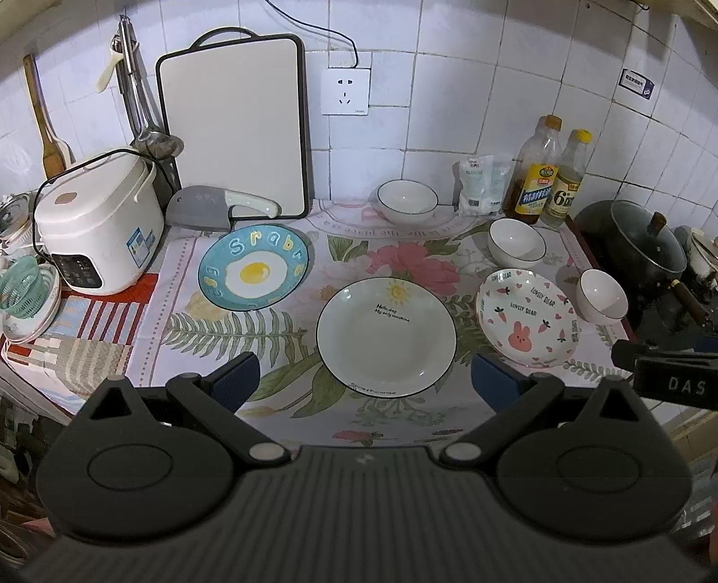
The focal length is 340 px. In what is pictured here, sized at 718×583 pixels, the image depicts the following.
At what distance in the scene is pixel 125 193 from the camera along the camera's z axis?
1.512 feet

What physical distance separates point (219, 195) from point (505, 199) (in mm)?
629

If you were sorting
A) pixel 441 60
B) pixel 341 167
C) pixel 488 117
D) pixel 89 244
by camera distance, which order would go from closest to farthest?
pixel 89 244 < pixel 441 60 < pixel 488 117 < pixel 341 167

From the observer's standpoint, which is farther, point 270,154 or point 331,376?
point 270,154

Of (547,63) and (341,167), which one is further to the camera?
(341,167)

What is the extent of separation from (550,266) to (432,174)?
321mm

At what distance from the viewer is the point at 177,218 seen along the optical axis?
0.626 m

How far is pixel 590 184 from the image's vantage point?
2.221 ft

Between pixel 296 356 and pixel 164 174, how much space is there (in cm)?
46.8

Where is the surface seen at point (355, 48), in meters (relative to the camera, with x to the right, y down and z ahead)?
(-0.016, -0.391, 0.458)

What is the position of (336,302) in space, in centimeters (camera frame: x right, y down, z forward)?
(-4.5, 3.0, 53.3)

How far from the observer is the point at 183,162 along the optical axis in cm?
56.6

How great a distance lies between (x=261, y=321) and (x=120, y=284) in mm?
299

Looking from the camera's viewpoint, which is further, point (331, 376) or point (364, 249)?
point (364, 249)

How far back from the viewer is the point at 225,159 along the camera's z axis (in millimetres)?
573

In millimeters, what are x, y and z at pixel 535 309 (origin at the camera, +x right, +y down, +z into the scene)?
(315, 49, 565)

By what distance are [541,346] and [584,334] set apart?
0.367 ft

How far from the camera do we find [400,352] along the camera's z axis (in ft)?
1.647

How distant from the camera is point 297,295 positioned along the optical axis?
1.849 feet

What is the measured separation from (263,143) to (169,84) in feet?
0.736

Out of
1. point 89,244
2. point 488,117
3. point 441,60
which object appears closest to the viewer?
point 89,244

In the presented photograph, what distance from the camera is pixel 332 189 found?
27.63 inches

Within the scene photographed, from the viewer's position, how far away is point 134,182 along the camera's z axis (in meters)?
0.484
